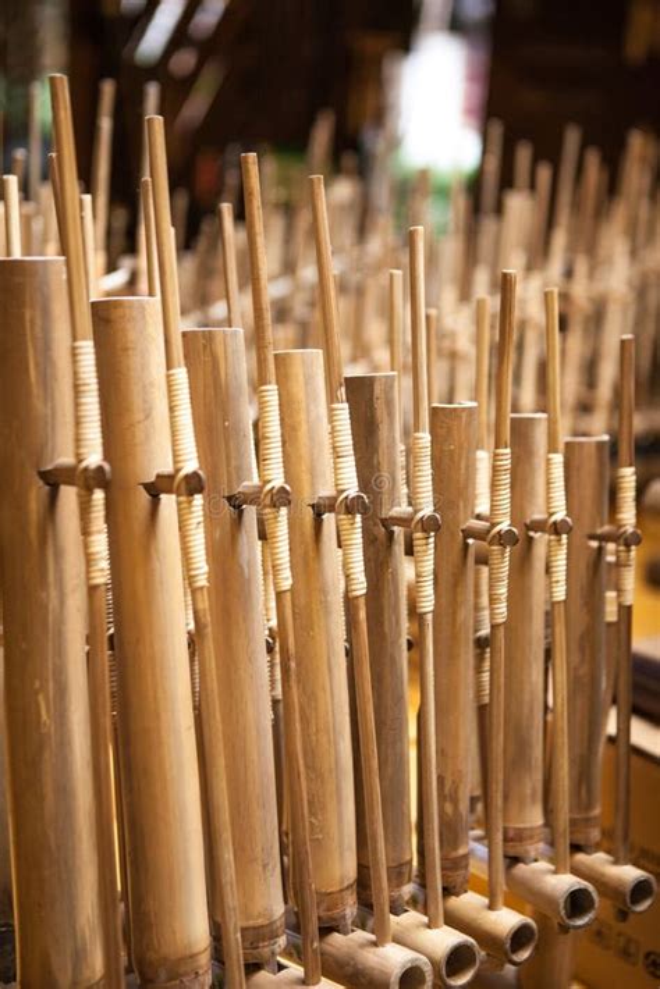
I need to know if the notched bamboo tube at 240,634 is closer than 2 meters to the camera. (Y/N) Y
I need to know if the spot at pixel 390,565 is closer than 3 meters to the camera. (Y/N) Y
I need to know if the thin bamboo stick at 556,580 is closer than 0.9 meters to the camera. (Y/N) N
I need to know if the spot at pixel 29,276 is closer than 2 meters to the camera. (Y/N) Y
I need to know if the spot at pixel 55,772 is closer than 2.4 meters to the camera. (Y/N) Y
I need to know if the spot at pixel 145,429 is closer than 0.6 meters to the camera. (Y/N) N
